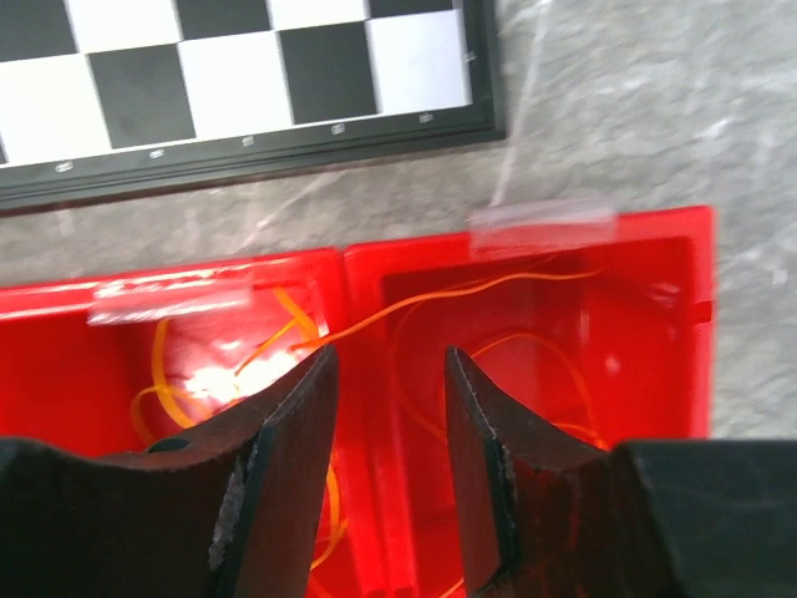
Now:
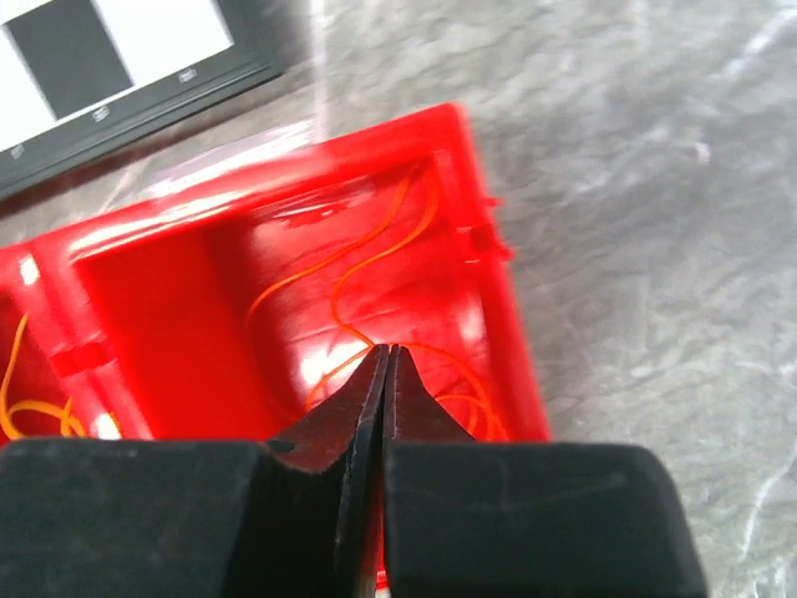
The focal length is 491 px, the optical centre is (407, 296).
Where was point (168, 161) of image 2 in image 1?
[360, 179]
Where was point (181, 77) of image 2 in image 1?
[421, 118]
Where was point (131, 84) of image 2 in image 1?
[376, 111]
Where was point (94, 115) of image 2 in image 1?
[331, 128]
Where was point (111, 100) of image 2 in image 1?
[350, 120]
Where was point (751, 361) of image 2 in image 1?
hidden
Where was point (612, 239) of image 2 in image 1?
hidden
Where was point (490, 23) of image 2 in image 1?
[655, 139]
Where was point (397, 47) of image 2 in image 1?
[581, 138]
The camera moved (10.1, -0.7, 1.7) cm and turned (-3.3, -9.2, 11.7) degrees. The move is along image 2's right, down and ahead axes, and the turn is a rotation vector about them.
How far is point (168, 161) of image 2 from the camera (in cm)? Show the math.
In image 1: (360, 179)
Lens distortion: small
With the camera's turn undone = (360, 179) rotated by (3.3, 9.2, -11.7) degrees = (413, 154)
Disparity in x = 413 - 168 = 245 px
Pixels from centre = 413 - 407 = 6 px
Depth = (focal length × move right - pixels from centre × move ahead) / disparity = (491 × 10.1 - 6 × 1.7) / 245 = (4959.1 - 10.2) / 245 = 4948.9 / 245 = 20.2 cm
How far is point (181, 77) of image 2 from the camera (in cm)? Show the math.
In image 1: (421, 118)
Lens distortion: small
With the camera's turn undone = (421, 118) rotated by (3.3, 9.2, -11.7) degrees = (461, 76)
Disparity in x = 461 - 181 = 280 px
Pixels from centre = 461 - 407 = 54 px
Depth = (focal length × move right - pixels from centre × move ahead) / disparity = (491 × 10.1 - 54 × 1.7) / 280 = (4959.1 - 91.8) / 280 = 4867.3 / 280 = 17.4 cm
